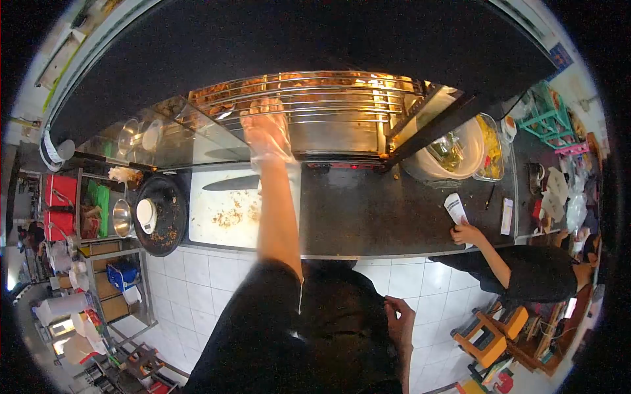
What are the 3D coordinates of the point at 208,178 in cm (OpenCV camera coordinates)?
(-37.8, -9.6, 69.7)

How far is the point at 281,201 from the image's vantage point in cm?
37.4

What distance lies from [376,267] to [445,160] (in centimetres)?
103.1

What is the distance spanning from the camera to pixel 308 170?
2.213 ft

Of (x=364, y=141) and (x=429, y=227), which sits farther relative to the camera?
(x=429, y=227)

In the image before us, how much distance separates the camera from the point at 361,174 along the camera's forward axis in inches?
25.87

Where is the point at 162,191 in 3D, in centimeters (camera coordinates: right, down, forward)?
(-62.3, -5.2, 70.2)

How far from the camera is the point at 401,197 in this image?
0.644 metres

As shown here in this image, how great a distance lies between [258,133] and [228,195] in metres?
0.365

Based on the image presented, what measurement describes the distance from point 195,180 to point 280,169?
0.498 meters

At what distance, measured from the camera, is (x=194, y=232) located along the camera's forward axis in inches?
27.37

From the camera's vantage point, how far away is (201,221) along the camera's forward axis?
0.696m

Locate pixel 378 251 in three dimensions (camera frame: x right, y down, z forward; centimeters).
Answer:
(24.4, 16.6, 65.2)

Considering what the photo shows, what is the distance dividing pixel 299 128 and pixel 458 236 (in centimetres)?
67.3

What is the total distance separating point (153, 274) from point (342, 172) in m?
2.123

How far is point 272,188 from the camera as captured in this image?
37.8 cm

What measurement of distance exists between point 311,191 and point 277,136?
298 millimetres

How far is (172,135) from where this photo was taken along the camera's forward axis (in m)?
0.646

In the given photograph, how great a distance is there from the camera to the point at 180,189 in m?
0.706
